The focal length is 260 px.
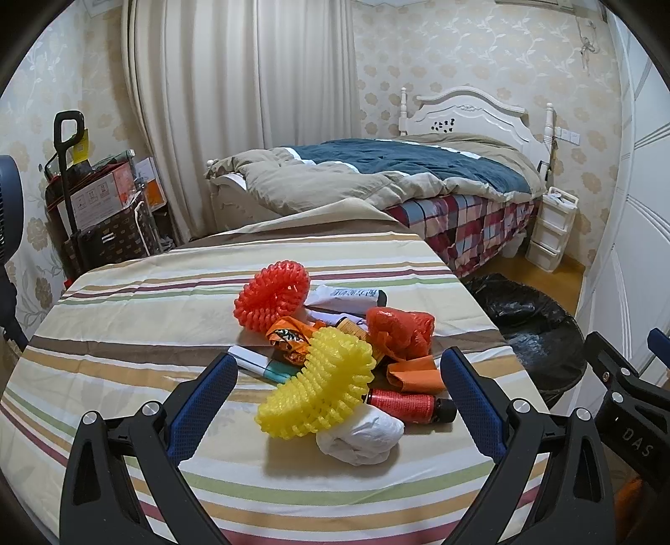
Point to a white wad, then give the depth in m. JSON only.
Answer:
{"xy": [360, 438], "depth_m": 0.138}

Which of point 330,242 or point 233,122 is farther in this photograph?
point 233,122

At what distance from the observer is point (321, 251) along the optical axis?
1.319 ft

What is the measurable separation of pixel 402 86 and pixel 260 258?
2758mm

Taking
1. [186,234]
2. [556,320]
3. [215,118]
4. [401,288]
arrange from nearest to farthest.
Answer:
[401,288], [556,320], [215,118], [186,234]

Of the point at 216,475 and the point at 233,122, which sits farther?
the point at 233,122

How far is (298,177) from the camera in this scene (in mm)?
654

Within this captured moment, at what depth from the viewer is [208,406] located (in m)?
0.083

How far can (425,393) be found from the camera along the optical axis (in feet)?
0.589

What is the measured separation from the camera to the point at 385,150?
1353 mm

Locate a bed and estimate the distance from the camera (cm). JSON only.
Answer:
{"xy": [398, 176], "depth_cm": 60.2}

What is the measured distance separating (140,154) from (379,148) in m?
1.692

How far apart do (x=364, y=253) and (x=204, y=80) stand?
6.478 ft

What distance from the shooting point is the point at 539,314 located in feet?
1.289

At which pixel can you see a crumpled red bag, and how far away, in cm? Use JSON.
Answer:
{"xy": [402, 329], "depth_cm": 19.2}

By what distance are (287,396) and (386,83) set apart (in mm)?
3009

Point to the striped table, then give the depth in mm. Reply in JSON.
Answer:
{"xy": [126, 336], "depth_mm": 250}

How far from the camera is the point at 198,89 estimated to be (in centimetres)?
128.1

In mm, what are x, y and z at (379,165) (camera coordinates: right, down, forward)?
(139, -374, 762)

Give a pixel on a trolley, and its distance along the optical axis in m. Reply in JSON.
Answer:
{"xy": [119, 236], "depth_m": 0.803}

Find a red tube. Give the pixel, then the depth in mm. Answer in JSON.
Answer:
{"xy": [408, 403], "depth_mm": 169}

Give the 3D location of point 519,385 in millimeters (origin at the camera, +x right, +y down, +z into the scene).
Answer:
(175, 99, 186)

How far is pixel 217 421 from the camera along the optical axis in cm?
17.6
